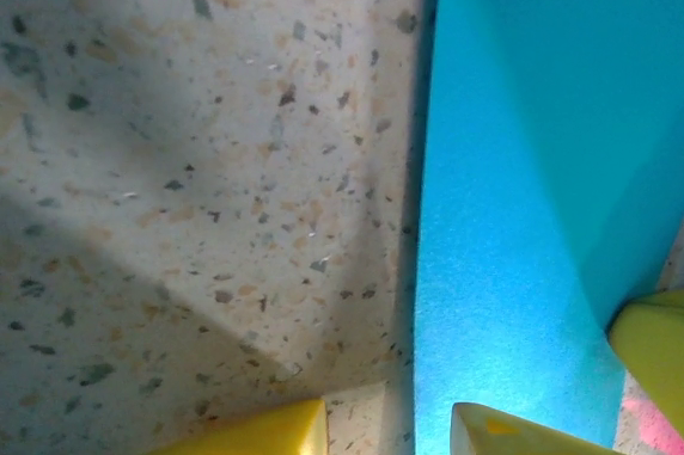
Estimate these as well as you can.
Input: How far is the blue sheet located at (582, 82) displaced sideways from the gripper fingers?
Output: Roughly 41 mm to the right for the blue sheet.
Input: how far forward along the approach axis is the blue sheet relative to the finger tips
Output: About 38 mm along the axis.
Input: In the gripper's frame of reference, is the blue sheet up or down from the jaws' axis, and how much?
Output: I'd say 61 mm up.
